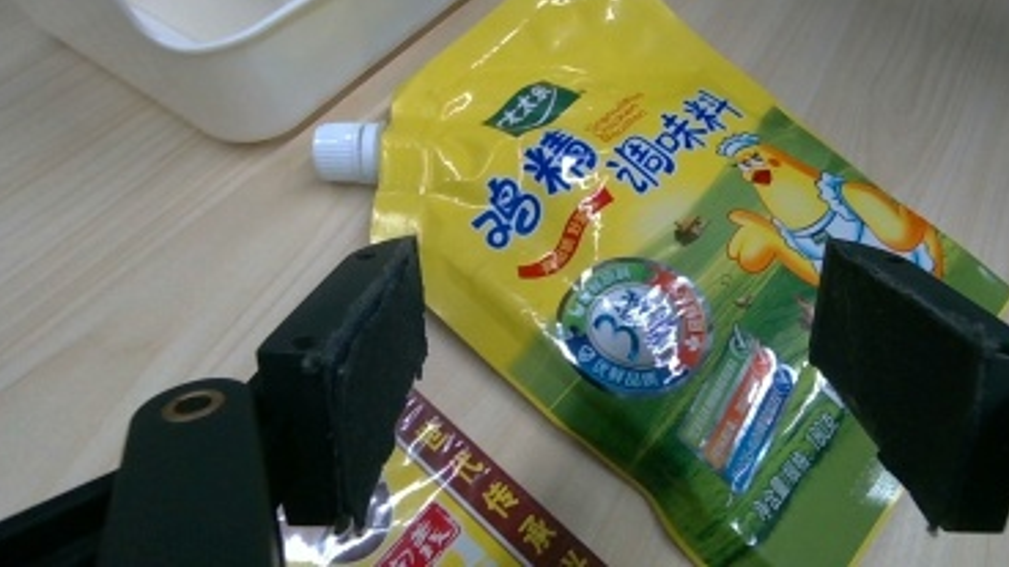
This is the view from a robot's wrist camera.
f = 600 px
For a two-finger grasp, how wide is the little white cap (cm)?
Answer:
Approximately 2.1cm
